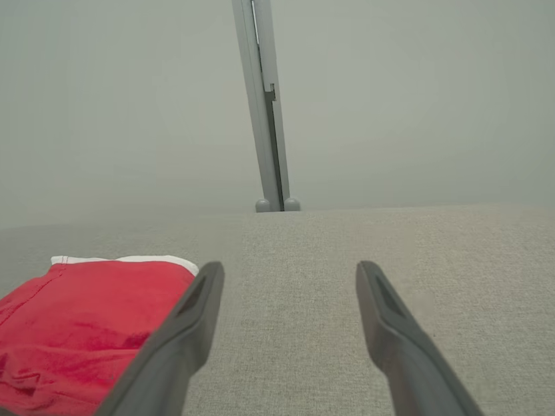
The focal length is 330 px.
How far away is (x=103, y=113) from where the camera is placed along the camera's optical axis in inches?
31.07

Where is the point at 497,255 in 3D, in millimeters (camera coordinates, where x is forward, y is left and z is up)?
(338, -232, -49)

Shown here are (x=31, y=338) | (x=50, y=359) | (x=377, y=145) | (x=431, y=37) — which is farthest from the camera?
(x=377, y=145)

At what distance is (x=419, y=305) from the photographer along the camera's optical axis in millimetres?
281

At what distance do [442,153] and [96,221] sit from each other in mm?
906

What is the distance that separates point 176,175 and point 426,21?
2.045 feet

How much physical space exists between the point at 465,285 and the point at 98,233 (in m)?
0.489

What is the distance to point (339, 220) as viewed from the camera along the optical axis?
447 mm

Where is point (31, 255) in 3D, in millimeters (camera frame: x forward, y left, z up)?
(452, 342, -66)

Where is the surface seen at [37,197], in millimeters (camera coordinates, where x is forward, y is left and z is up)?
(929, 674, 28)

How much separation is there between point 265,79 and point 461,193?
51.0cm

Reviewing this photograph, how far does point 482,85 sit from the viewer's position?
2.137 ft

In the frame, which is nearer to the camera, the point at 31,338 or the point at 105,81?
the point at 31,338

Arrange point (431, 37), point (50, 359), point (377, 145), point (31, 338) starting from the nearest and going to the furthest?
point (50, 359) < point (31, 338) < point (431, 37) < point (377, 145)

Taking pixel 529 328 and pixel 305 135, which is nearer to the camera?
pixel 529 328

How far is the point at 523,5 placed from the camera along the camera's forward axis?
1.910 ft

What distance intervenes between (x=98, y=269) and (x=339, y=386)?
0.798 feet

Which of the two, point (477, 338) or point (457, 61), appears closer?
point (477, 338)

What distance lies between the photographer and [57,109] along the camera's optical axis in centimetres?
80.0

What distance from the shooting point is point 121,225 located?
1.703 feet

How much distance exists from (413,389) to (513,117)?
30.93 inches

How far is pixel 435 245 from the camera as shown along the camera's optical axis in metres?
0.365

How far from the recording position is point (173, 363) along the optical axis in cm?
7.0
